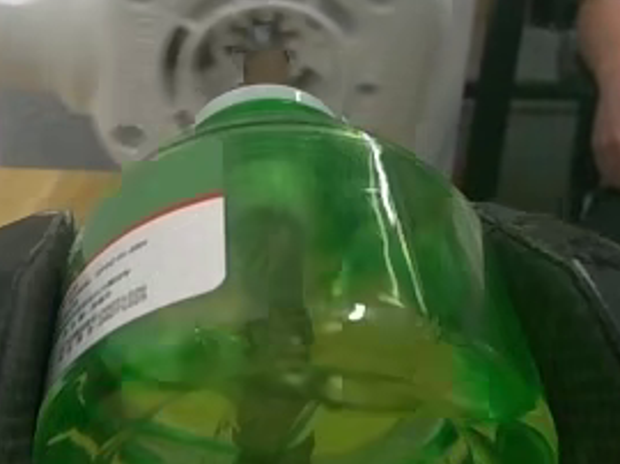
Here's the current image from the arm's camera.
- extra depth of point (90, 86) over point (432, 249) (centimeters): 5.2
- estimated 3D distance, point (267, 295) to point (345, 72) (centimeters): 6.3
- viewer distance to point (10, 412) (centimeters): 6.6
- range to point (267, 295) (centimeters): 7.0
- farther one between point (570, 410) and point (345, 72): point (345, 72)
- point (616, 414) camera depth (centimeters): 7.0
